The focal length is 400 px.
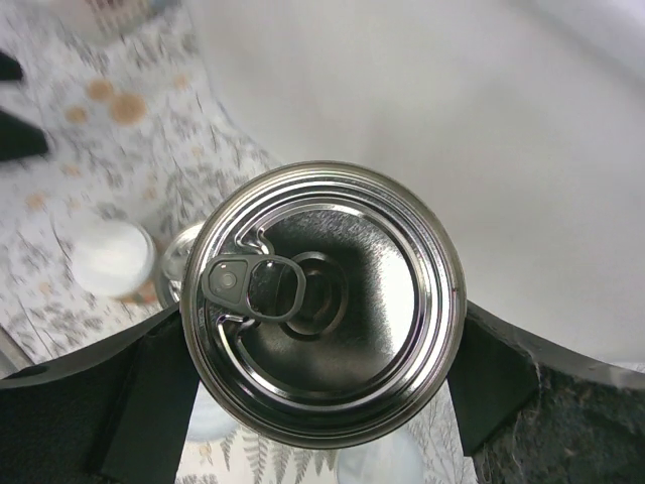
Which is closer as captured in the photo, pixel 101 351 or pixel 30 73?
pixel 101 351

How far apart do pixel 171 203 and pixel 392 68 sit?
11.65 inches

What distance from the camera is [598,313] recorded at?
22.7 cm

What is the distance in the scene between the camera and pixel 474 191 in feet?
0.737

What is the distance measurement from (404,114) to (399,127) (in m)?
0.012

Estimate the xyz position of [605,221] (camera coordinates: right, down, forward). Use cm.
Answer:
(12.5, -1.1, 17.4)

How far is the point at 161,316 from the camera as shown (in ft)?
0.368

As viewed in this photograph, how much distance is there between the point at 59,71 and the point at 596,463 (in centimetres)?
56.8

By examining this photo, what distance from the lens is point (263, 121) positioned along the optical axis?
1.212 feet

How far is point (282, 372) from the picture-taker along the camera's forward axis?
11.5cm

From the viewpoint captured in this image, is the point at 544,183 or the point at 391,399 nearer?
the point at 391,399

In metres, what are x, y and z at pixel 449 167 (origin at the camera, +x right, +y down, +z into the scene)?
(0.071, -0.045, 0.224)

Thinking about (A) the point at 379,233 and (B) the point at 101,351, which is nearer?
(B) the point at 101,351

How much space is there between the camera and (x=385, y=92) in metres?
0.215

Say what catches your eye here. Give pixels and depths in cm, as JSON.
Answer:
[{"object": "blue-labelled steel can", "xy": [323, 292], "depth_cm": 12.1}]

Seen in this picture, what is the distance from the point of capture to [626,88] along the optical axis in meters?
0.128

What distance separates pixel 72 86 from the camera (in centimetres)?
44.2

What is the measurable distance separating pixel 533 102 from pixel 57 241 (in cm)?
43.1
